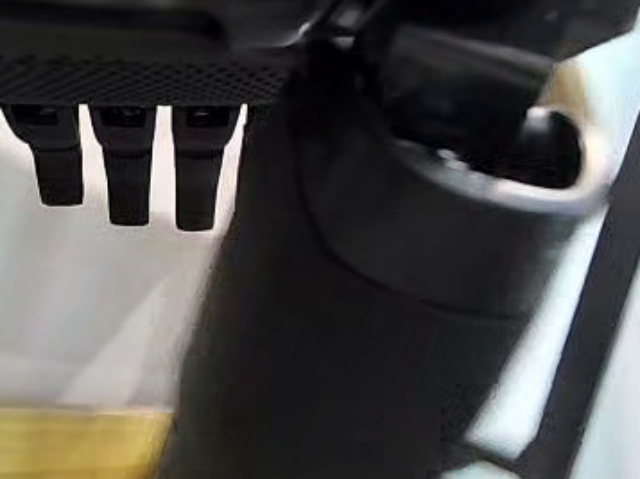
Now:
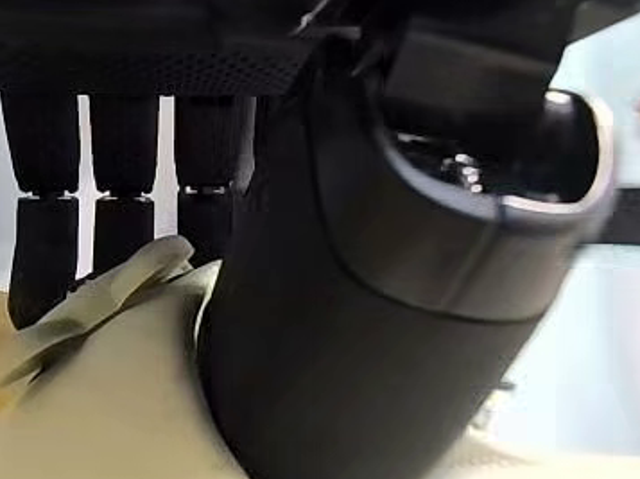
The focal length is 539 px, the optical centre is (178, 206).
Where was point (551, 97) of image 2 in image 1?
on the gripper
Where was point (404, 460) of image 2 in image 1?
on the gripper
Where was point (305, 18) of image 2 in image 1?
on the gripper
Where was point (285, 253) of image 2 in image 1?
on the gripper
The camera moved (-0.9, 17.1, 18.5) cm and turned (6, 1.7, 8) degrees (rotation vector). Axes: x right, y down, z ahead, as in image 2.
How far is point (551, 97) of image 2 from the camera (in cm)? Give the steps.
Same point in image 1: it moves with the camera, so can't triangulate
Estimated depth ≈ 6.0 cm
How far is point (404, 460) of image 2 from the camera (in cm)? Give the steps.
Same point in image 1: it moves with the camera, so can't triangulate
Estimated depth ≈ 7.2 cm
